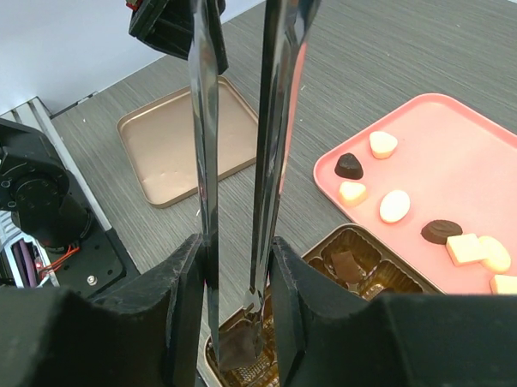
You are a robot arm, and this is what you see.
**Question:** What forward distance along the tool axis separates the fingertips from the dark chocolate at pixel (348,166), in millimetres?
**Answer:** 204mm

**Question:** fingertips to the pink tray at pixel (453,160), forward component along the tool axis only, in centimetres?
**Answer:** 20.9cm

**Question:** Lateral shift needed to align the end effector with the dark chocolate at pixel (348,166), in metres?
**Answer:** Right 0.124m

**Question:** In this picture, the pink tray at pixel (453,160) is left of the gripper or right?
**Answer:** Right

